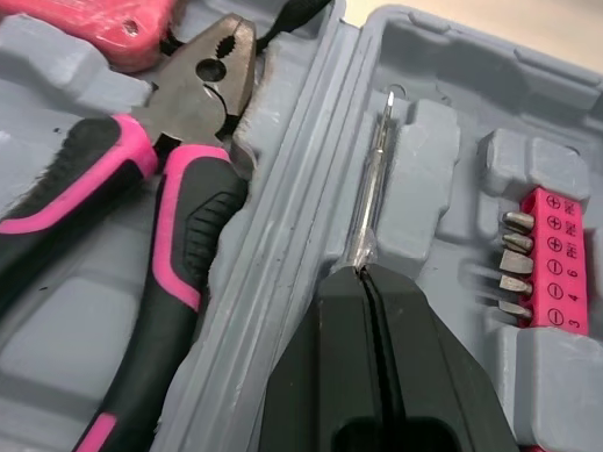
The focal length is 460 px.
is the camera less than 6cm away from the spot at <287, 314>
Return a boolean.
false

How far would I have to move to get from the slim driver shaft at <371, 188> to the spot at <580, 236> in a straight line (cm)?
6.5cm

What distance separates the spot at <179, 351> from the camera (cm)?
10.1cm

